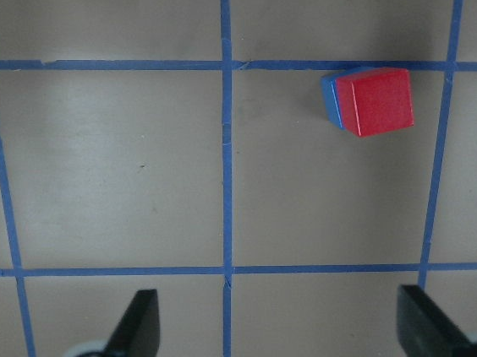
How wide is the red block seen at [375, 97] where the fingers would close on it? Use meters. About 0.060 m across.
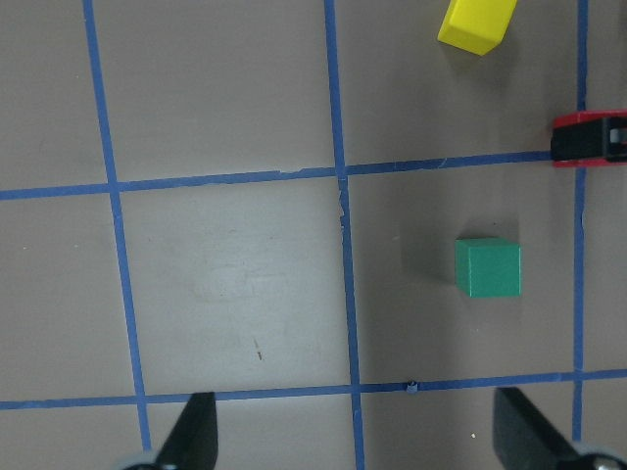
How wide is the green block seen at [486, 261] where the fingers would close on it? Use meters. About 0.061 m across.
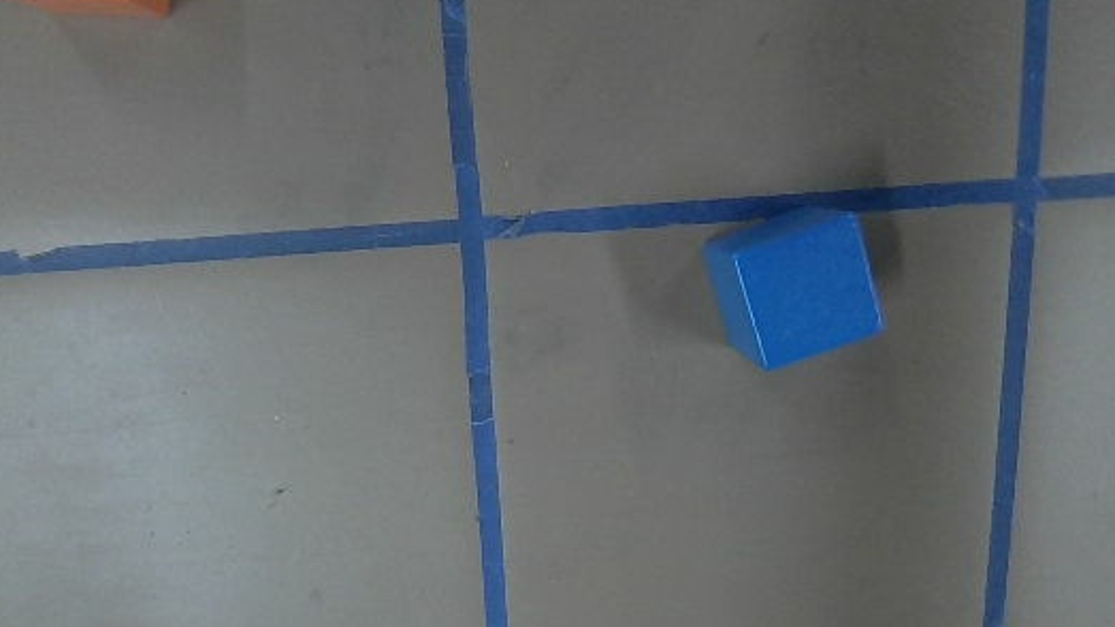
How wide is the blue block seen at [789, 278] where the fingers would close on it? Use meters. About 0.059 m across.
